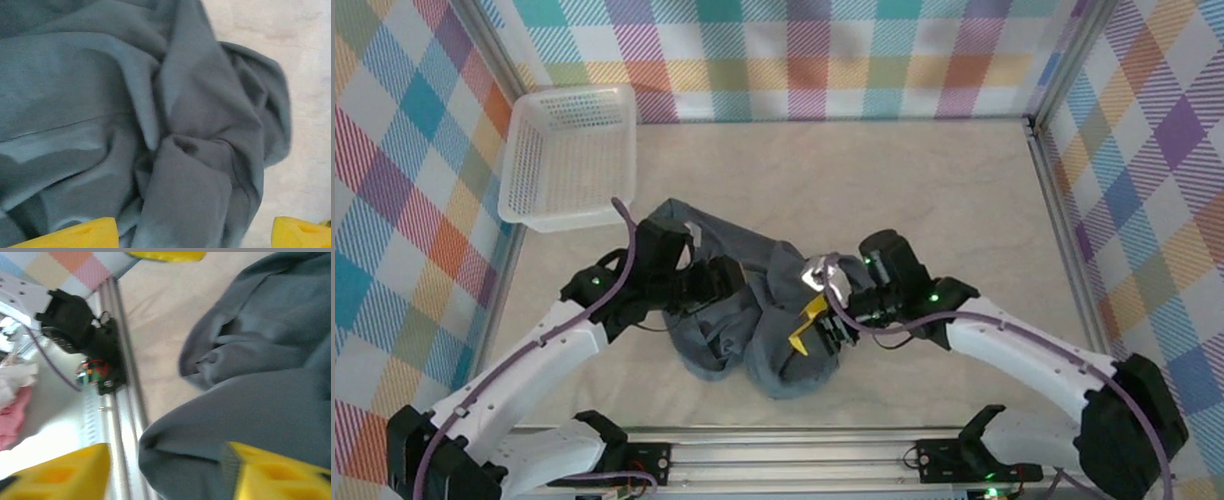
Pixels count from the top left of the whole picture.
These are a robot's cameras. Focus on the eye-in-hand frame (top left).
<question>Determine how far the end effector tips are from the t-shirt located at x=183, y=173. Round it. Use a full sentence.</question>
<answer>From the end effector fingertips to the t-shirt located at x=183, y=173 it is 12 centimetres.</answer>
